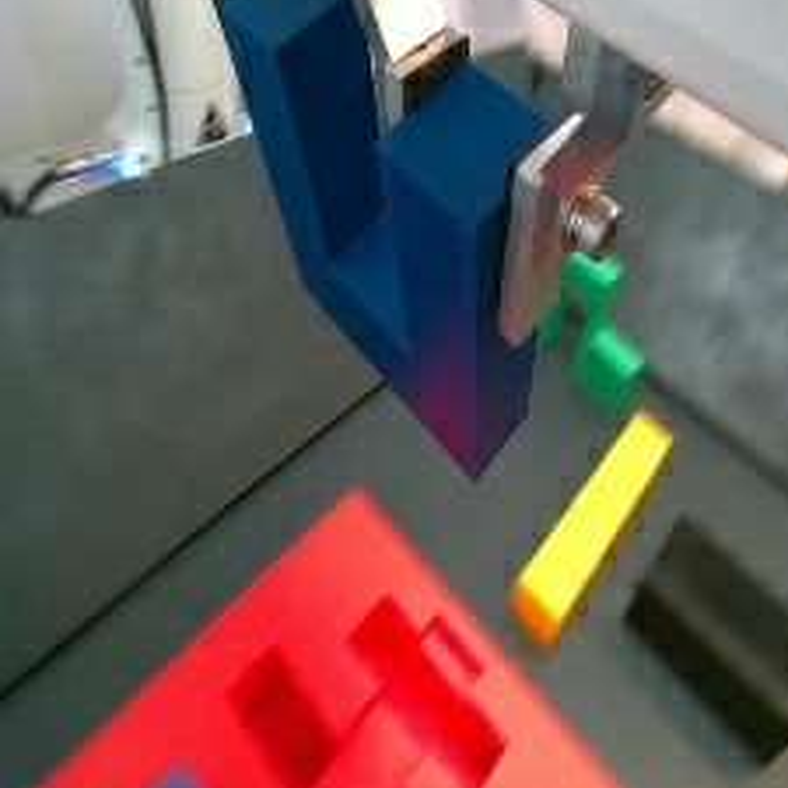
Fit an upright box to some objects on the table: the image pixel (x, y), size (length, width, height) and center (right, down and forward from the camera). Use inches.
yellow rectangular block: [548, 593], [8.1, 1.6, 1.5], [6.9, 3.0, 18.2] in

